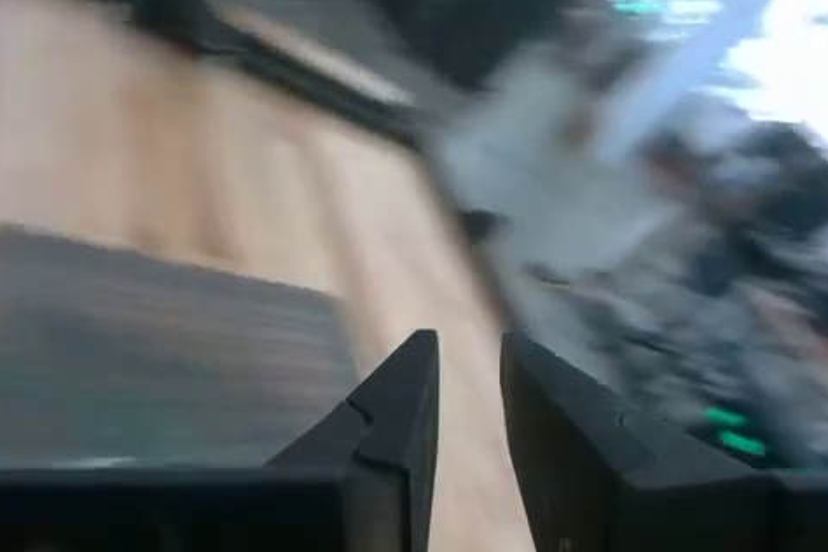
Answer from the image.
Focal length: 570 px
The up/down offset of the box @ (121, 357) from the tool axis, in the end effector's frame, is 0.071 m down.
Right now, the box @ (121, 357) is 0.195 m from the gripper tips.
